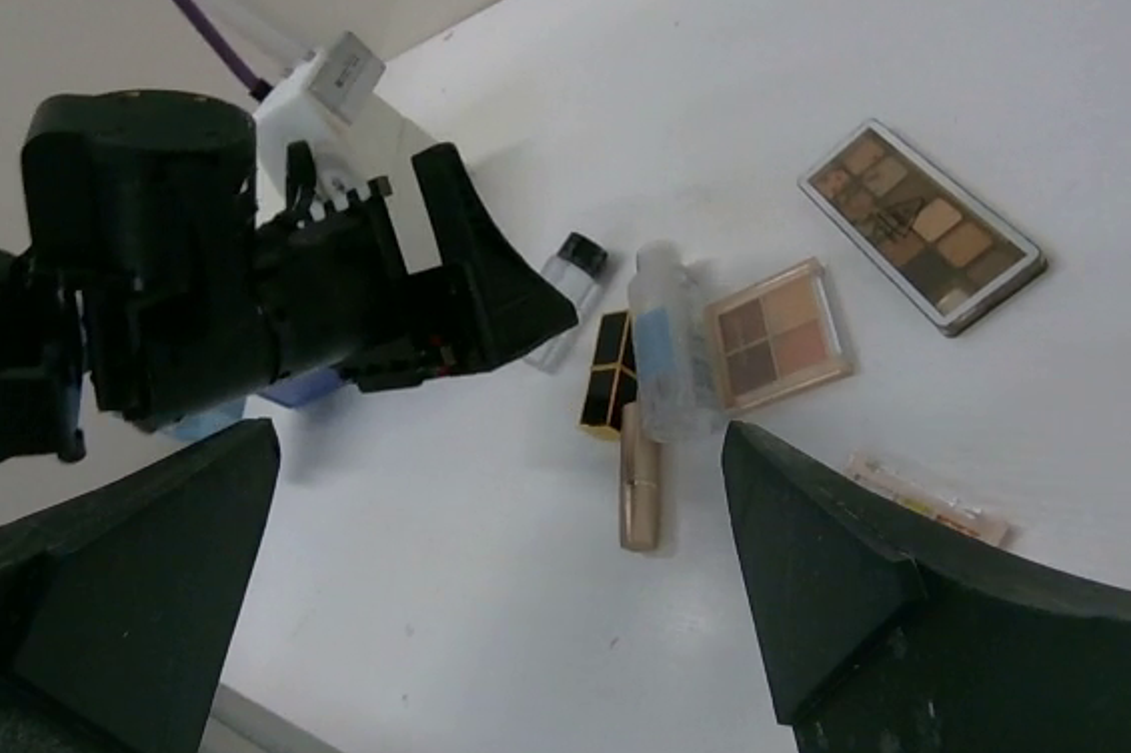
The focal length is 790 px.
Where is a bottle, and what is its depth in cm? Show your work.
Position in the image: (679, 405)
Edge pixels: (636, 347), (701, 334)
Span in pixels = √((701 − 636)² + (347 − 334)²) = 66 px
Actual span ≈ 3.5 cm
Distance from the camera = focal length × actual span / span in pixels = 790 × 3.5 / 66 = 41.9 cm
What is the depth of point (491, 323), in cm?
34.4
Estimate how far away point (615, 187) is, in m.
0.561
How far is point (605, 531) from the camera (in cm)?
43.7
